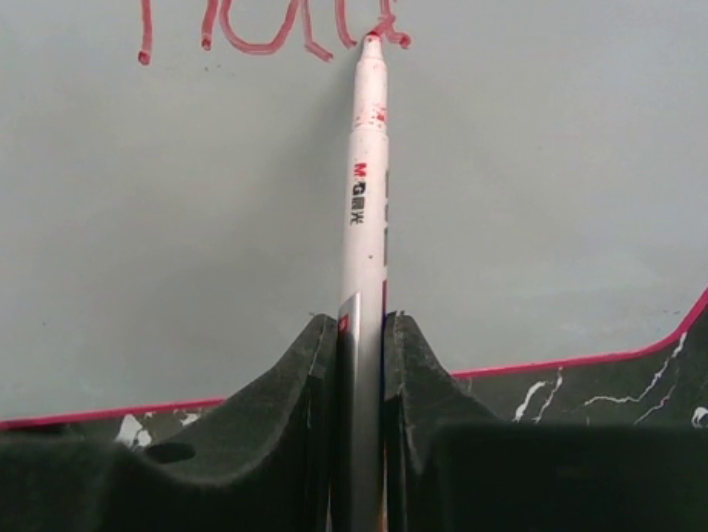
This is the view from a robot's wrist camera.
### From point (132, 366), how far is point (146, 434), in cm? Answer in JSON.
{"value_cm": 7.4}

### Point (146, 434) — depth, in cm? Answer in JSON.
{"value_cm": 35.4}

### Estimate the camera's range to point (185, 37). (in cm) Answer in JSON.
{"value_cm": 16.5}

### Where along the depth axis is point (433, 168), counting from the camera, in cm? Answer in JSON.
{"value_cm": 21.0}

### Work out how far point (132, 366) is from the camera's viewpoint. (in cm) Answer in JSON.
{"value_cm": 29.5}

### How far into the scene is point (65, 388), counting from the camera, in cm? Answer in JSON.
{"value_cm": 30.3}

